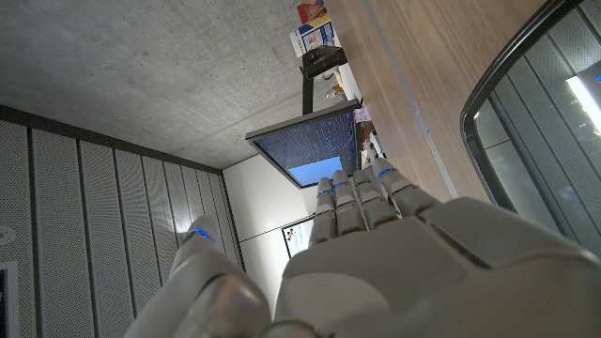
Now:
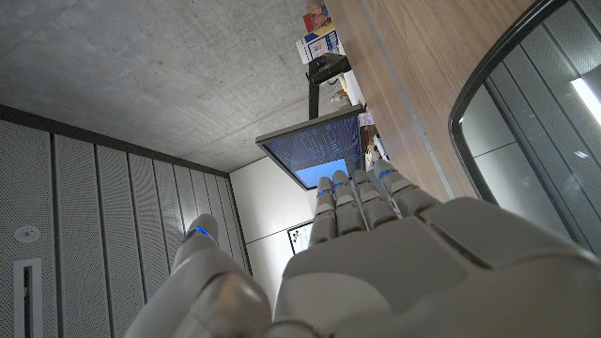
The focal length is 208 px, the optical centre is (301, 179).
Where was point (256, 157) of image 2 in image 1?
[250, 153]
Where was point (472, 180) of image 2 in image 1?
[488, 187]
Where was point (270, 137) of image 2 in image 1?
[262, 133]
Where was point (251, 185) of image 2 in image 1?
[244, 182]
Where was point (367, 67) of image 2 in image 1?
[365, 59]
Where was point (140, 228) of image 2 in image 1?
[127, 227]
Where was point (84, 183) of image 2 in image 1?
[66, 181]
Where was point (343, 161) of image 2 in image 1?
[337, 158]
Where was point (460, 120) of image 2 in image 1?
[475, 115]
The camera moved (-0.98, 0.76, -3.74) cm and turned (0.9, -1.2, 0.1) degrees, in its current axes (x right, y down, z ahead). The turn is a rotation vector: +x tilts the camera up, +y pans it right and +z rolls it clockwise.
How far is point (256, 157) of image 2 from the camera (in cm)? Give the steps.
Match in image 1: (250, 153)
Lens distortion: small
Corrected for the turn = (250, 153) rotated by (-0.9, 1.2, -0.1) degrees = (255, 157)
Shift in x = 255 - 256 = -1 px, too small to triangulate
Depth ≈ 246.6 cm
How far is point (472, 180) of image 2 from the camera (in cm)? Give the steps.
Match in image 1: (488, 187)
Lens distortion: small
Corrected for the turn = (488, 187) rotated by (-0.9, 1.2, -0.1) degrees = (496, 190)
Shift in x = 496 - 472 = 24 px
Pixels from centre = 496 - 301 = 195 px
Depth = (focal length · move right - pixels from centre · move ahead) / shift = (208 · (-0.98) - 195 · (-3.74)) / 24 = (-203.84 - (-729.3)) / 24 = 525.46 / 24 = 21.9 cm
